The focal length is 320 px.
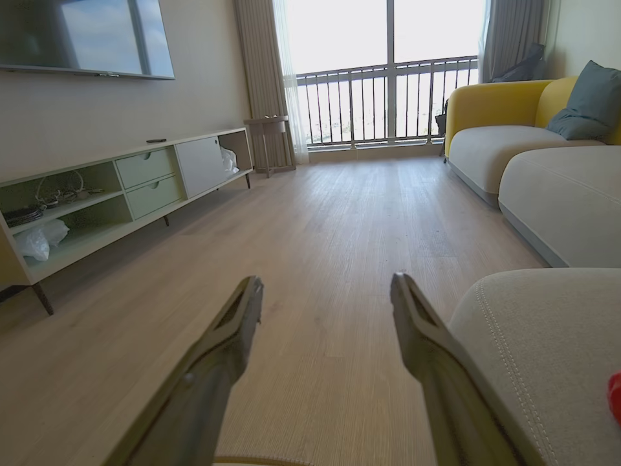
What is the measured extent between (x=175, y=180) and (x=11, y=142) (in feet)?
2.34

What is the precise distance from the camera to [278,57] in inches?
120.11

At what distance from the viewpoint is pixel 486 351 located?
0.38 meters

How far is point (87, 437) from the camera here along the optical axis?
2.283ft

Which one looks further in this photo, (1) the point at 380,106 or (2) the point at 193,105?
(1) the point at 380,106

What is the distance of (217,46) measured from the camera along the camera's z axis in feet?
9.04

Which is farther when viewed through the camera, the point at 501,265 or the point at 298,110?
the point at 298,110

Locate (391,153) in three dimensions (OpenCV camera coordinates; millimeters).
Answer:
(847, -829, 3315)

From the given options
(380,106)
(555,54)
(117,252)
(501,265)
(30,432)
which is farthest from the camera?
(380,106)

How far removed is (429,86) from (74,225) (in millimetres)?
3063

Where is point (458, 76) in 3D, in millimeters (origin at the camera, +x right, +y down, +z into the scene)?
(1406, -1484, 2936)

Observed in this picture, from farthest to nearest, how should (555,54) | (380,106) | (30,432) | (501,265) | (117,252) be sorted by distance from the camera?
(380,106) > (555,54) > (117,252) > (501,265) > (30,432)

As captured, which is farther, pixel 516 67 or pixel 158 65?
pixel 516 67

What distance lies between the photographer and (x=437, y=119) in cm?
291.9

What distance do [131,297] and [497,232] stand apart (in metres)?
1.55

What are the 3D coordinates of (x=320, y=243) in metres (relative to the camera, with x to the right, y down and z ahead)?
(0.050, 0.048, 1.517)

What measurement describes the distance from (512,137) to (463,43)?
5.802 ft

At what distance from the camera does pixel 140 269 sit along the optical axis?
1.49 m

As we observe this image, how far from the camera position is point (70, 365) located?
0.93 metres

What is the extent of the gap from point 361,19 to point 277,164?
62.18 inches

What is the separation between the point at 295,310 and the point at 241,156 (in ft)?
6.08

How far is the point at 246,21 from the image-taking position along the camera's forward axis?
301.6cm

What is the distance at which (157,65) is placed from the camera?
1.98m
